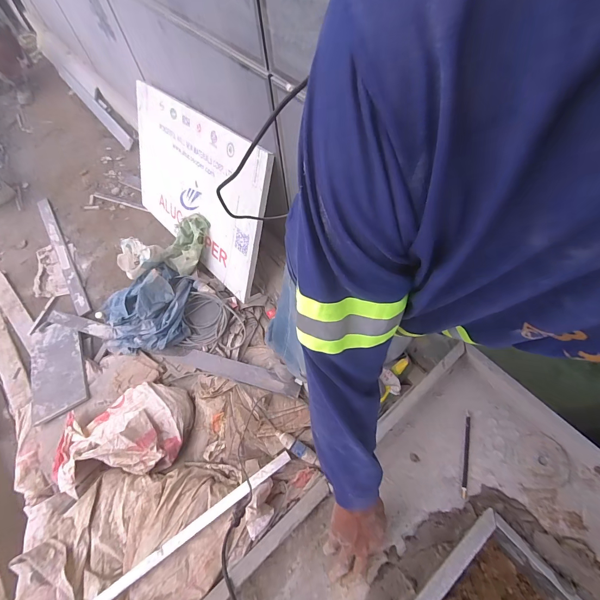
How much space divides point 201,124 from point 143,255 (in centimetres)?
69.0

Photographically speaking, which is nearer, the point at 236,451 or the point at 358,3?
the point at 358,3

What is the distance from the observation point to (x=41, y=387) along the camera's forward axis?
153.9cm

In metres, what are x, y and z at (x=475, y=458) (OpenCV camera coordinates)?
(0.320, 0.289, 0.585)

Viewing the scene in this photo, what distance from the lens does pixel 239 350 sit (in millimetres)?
1566

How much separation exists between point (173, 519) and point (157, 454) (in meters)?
0.240

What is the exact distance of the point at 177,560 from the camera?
110.5 cm

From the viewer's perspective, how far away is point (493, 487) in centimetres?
55.8

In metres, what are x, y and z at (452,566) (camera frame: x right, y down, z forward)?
(0.238, 0.414, 0.499)

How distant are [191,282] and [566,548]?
1.577m

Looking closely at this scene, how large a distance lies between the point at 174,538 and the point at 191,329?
2.687ft

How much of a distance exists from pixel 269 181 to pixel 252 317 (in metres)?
0.687

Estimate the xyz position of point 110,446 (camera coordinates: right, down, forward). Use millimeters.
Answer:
(-717, 553, 1213)

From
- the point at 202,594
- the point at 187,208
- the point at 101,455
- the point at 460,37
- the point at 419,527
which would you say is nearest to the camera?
the point at 460,37

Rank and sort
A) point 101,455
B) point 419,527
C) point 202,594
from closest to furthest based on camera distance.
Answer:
point 419,527, point 202,594, point 101,455

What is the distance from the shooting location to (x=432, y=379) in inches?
24.36

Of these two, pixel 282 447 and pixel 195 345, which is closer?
pixel 282 447

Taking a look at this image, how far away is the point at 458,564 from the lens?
492 mm

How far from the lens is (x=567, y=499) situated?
536mm

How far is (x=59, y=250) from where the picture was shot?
206.3 cm

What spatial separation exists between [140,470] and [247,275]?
0.912 meters

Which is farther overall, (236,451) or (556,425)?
(236,451)

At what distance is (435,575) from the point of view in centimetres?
50.1
